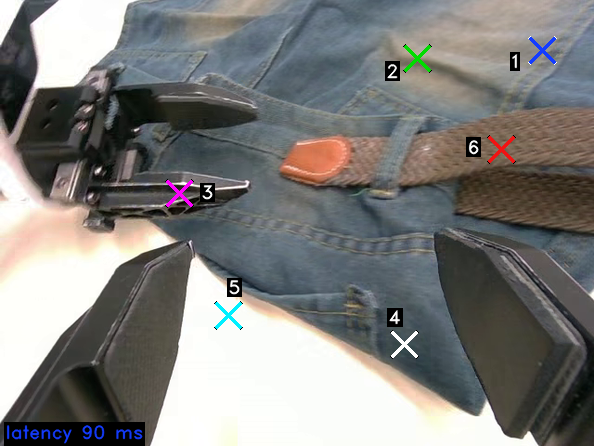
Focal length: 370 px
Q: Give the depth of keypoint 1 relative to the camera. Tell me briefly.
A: Close to 21.3 cm.
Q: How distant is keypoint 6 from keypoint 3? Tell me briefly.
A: 15.2 cm
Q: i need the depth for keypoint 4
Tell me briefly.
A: 14.7 cm from the camera.
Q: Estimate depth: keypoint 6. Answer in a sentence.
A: It's about 15.9 cm away.
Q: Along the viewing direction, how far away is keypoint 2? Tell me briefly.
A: Maybe 24.4 cm.
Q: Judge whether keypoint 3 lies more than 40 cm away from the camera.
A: No.
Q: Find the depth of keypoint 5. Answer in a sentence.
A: It's about 19.6 cm away.
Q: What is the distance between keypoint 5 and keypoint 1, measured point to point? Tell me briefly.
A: Somewhere around 24.2 cm.
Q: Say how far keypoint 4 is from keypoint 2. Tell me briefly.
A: Around 19.1 cm.
